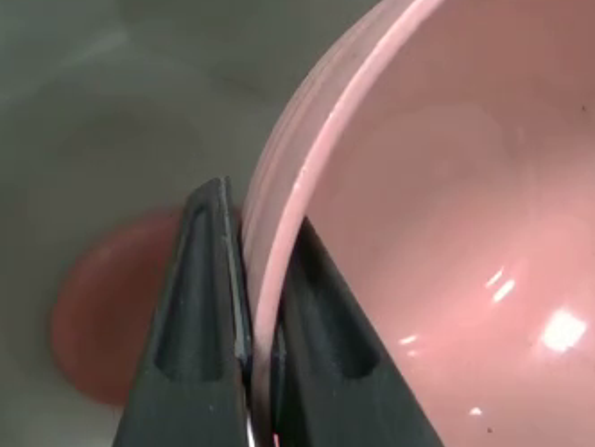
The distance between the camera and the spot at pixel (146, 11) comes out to 624 mm.
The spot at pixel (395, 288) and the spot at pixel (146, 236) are 284 mm apart.
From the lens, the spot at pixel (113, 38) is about 661 mm away.
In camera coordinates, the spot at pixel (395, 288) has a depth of 161 mm.
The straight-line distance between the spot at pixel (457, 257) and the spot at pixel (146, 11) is 557 mm.
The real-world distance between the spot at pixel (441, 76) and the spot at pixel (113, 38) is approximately 605 mm.
